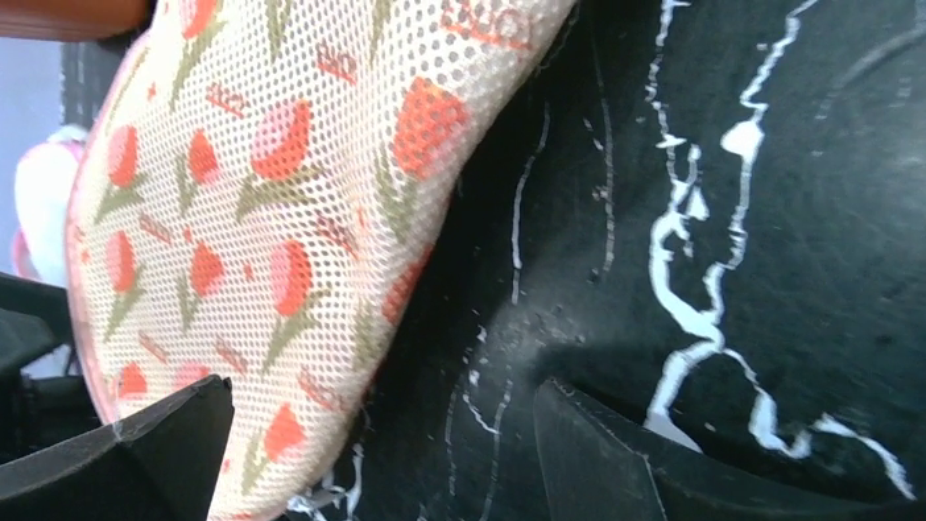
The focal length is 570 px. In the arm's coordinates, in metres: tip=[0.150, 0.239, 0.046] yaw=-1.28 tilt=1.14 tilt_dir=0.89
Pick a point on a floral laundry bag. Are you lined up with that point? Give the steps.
Floral laundry bag: pixel (302, 111)
Spot straight below the gripper: (477, 378)
Error right in the picture ≈ -0.028 m
Error up in the picture ≈ 0.078 m
Picture right, in the arm's axes = (cos(yaw), sin(yaw)) = (cos(-1.28), sin(-1.28)) = (0.287, -0.958)
Picture up, in the arm's axes = (-sin(yaw), cos(yaw)) = (0.958, 0.287)
Move = error right * picture right + error up * picture up = -0.028 * (0.287, -0.958) + 0.078 * (0.958, 0.287) = (0.067, 0.049) m
Goal = tip + move = (0.150, 0.239) + (0.067, 0.049) = (0.217, 0.288) m
Length of the move = sqrt(0.067^2 + 0.049^2) = 0.083 m
Lined up (within 0.02 m)? 0.083 >= 0.02, so no
